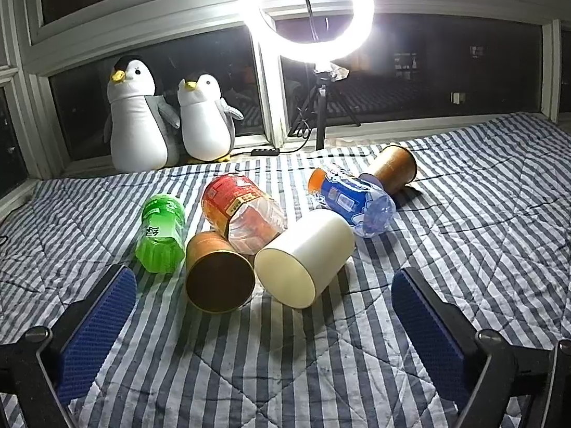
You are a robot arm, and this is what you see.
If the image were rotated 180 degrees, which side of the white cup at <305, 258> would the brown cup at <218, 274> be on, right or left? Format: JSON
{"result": "right"}
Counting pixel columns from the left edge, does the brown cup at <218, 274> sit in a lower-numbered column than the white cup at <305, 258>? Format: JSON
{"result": "yes"}
